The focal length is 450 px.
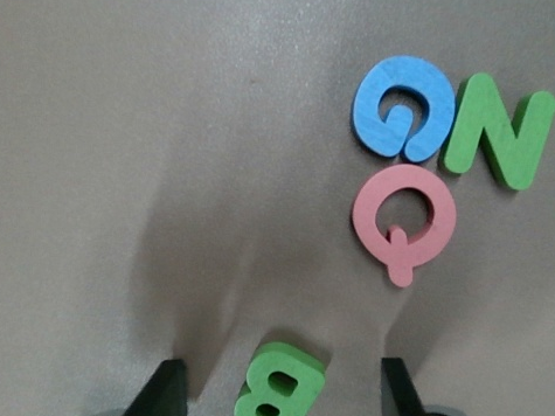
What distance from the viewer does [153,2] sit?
14.4 cm

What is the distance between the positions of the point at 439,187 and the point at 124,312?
112mm

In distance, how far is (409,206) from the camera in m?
0.146

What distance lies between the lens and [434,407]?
154 millimetres

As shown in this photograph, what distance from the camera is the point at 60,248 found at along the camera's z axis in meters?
0.155

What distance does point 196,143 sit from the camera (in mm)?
148

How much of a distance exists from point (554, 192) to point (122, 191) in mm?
143

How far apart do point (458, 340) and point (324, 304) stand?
0.048 meters

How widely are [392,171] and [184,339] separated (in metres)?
0.089

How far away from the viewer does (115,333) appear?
0.517 ft

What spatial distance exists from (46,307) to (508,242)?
0.158 metres

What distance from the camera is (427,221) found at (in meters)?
0.145

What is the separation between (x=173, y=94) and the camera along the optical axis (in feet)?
0.482

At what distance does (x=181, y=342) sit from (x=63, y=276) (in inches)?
1.78

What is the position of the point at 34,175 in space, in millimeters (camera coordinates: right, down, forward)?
(-79, -10, 152)

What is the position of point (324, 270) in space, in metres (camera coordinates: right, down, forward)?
(0.016, 0.021, 0.151)

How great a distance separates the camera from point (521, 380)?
152 mm

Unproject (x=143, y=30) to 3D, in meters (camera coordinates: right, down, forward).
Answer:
(-0.042, -0.056, 0.145)
